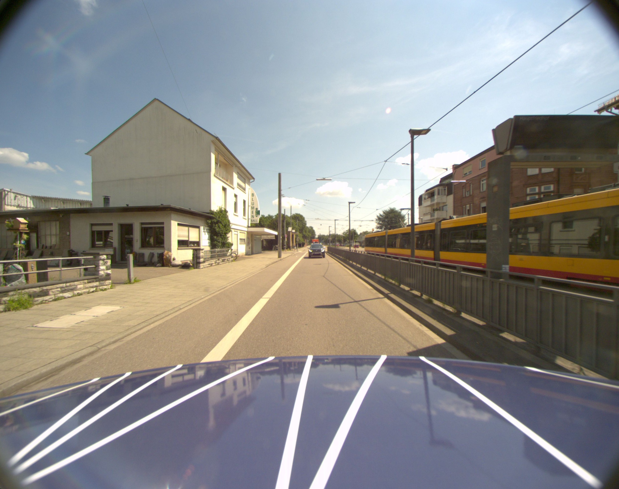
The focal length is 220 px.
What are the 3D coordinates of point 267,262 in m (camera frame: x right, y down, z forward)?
(-3.62, 1.33, 18.26)

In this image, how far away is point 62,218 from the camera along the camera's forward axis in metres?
13.7

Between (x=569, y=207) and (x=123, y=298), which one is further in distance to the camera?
(x=569, y=207)

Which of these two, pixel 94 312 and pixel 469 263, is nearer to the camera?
pixel 94 312

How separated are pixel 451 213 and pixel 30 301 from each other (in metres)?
45.3

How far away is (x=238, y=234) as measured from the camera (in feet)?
78.0

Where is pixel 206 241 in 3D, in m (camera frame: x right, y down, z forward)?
(-8.00, -0.45, 16.74)

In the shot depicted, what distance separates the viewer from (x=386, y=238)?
26.9 metres

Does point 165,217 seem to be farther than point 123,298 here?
Yes

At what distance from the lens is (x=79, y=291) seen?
5.88 meters

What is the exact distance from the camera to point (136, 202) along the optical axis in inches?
757

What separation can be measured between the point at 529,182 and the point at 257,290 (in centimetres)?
3087

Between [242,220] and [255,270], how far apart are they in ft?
42.6

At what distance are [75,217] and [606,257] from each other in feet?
81.1

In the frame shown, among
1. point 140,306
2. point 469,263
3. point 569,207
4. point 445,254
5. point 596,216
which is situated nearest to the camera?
point 140,306

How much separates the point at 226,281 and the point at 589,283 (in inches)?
509

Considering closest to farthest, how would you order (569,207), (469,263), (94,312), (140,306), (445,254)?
1. (94,312)
2. (140,306)
3. (569,207)
4. (469,263)
5. (445,254)

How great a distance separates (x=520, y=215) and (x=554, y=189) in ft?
68.0

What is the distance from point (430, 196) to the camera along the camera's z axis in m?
43.4

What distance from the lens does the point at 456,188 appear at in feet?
119

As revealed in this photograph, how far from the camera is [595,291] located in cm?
675

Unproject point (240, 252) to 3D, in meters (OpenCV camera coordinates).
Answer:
(-7.82, 0.67, 24.07)

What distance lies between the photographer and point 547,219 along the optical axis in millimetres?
8171
